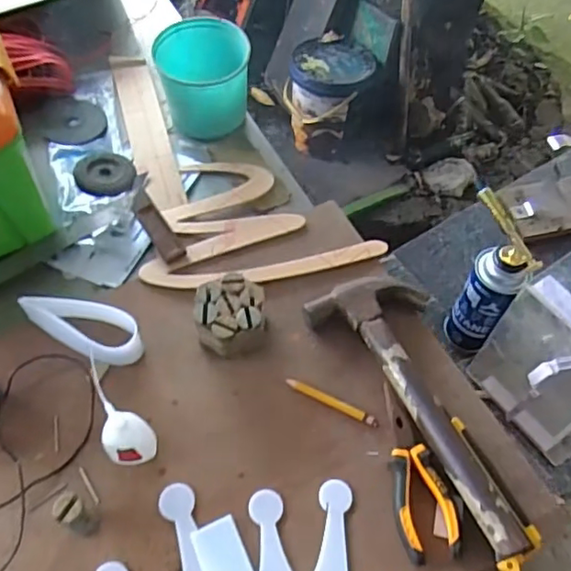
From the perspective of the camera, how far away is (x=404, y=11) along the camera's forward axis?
1.43 m

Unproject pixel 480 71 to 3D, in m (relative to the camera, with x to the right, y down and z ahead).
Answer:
(0.612, -0.673, 1.826)

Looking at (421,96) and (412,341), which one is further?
(421,96)

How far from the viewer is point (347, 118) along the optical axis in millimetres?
1549

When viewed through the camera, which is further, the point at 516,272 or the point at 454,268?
the point at 454,268

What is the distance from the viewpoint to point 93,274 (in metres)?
0.68

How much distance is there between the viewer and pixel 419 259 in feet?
2.98

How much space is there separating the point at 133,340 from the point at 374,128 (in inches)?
46.95

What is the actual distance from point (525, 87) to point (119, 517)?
1.73m

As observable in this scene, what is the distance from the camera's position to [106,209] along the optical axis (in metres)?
0.71

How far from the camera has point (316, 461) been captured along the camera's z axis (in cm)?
54.8

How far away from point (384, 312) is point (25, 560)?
39.9cm

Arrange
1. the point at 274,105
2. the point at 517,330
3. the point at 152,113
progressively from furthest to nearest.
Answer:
the point at 274,105 > the point at 152,113 > the point at 517,330

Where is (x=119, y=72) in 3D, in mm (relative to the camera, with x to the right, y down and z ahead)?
(-247, -317, 869)

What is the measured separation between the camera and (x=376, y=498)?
20.82 inches

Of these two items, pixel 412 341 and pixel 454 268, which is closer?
pixel 412 341

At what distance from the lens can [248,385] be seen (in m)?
0.59

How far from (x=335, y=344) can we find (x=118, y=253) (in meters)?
0.28

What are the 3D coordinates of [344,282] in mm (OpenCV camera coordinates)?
(65, -4, 640)

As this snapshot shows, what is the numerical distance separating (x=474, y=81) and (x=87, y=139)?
135.8 cm

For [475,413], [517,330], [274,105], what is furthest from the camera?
[274,105]

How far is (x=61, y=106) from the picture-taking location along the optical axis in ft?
2.75

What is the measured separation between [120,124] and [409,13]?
93.9 cm
